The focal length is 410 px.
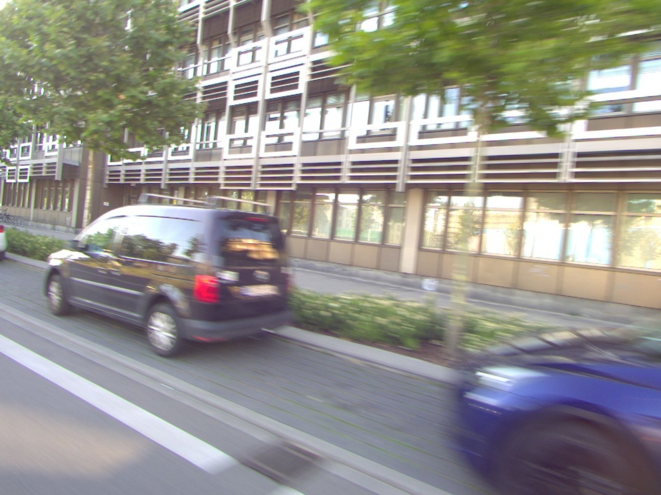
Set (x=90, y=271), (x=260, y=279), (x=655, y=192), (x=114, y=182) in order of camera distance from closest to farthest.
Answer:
(x=260, y=279) < (x=90, y=271) < (x=655, y=192) < (x=114, y=182)

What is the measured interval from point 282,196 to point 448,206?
330 inches

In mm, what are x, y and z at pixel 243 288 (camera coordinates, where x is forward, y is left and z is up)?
(4965, 1045, -485)

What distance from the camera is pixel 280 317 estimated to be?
5.54 meters

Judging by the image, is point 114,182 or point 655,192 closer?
point 655,192

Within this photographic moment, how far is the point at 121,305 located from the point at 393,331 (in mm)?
3706

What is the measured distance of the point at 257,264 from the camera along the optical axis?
5174 mm

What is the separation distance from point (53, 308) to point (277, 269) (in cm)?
372

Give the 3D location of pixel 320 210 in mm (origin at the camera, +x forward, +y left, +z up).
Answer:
(17925, 435, 1568)

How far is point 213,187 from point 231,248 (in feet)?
59.8

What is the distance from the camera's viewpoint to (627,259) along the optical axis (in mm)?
10812

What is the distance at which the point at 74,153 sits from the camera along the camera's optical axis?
89.3 feet

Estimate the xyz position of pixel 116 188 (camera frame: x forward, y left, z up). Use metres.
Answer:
(28.34, 14.37, 3.81)

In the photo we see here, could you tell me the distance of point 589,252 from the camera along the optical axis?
1143 cm

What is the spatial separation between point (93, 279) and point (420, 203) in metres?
11.0

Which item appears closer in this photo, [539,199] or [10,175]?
[539,199]

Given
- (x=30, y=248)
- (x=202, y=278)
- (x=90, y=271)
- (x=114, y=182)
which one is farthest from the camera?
(x=114, y=182)

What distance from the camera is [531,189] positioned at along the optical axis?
12.3m

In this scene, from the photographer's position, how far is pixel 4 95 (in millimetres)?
11061

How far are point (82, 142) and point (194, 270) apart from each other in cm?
916

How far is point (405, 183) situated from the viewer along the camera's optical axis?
13799 mm

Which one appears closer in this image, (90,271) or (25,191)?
(90,271)

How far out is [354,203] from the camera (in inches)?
658
